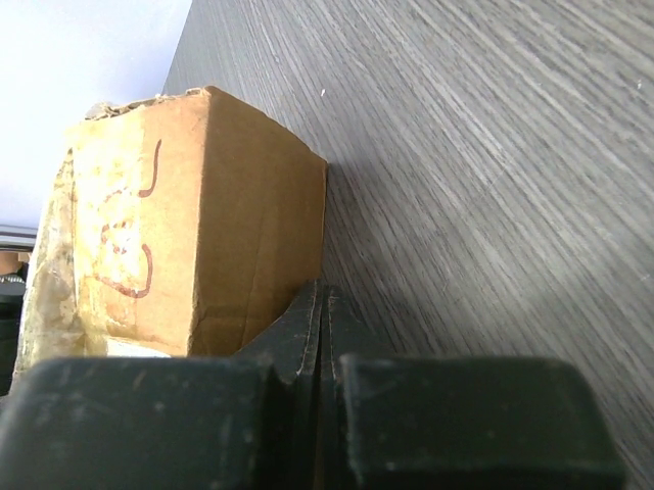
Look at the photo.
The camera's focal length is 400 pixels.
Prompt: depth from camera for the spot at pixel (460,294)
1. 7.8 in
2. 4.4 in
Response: 2. 4.4 in

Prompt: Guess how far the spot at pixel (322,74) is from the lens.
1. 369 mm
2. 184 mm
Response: 2. 184 mm

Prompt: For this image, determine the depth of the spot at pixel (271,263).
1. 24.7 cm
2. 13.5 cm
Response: 2. 13.5 cm

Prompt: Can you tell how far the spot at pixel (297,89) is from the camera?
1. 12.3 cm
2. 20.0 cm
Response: 2. 20.0 cm

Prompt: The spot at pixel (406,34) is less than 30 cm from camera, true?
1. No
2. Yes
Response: 2. Yes

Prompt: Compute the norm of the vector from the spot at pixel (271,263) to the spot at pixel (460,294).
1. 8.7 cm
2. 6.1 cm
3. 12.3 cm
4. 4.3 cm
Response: 2. 6.1 cm

